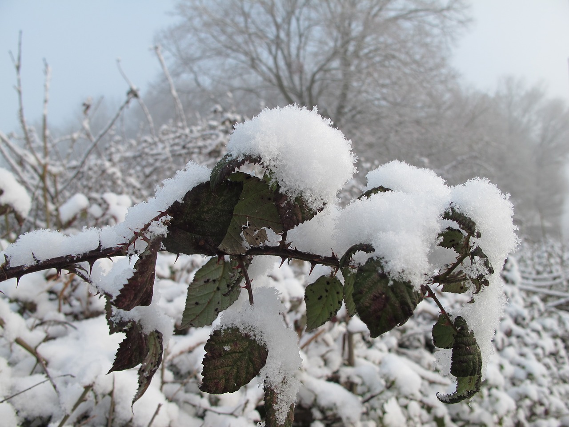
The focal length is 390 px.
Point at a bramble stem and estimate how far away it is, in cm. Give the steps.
Location: (246, 277)
Opposite edges: (239, 255), (252, 304)
Span in the image = √((252 − 239)² + (304 − 255)²) = 51 px
Real span ≈ 3.2 cm
Distance from the camera = focal length × real span / span in the image = 390 × 3.2 / 51 = 24.5 cm
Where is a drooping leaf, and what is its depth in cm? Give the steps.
Location: (464, 364)
Opposite edges: (461, 400), (465, 321)
Span in the image = √((465 − 461)² + (400 − 321)²) = 79 px
Real span ≈ 4.2 cm
Distance from the camera = focal length × real span / span in the image = 390 × 4.2 / 79 = 20.7 cm
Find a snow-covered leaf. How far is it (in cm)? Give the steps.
Location: (251, 214)
Opposite edges: (238, 253), (262, 180)
Span in the image = √((262 − 238)² + (253 − 180)²) = 77 px
Real span ≈ 4.3 cm
Distance from the camera = focal length × real span / span in the image = 390 × 4.3 / 77 = 21.8 cm
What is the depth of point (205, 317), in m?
0.261
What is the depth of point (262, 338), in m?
0.233
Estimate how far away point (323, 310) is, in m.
0.267
